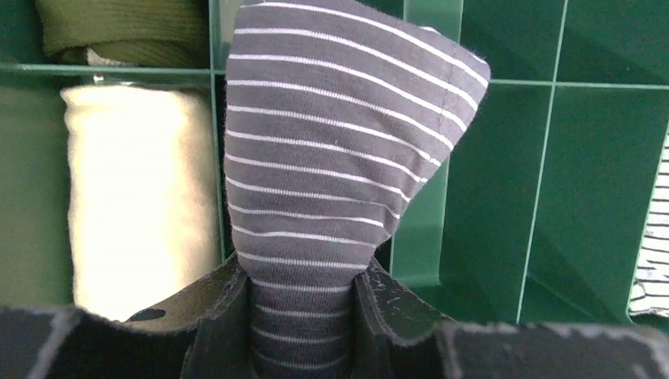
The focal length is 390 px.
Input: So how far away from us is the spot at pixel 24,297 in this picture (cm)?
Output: Around 11.4 centimetres.
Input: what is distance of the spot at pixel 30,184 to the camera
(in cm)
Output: The camera is 12.0 centimetres from the spot at pixel 30,184.
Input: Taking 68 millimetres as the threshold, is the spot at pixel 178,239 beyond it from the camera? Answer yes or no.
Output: yes
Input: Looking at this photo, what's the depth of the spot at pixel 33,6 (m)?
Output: Roughly 0.125 metres from the viewpoint.
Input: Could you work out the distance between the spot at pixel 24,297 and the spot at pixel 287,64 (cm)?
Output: I get 10.5 centimetres.
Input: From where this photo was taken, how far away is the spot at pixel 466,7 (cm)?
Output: The spot at pixel 466,7 sits about 19.6 centimetres away.
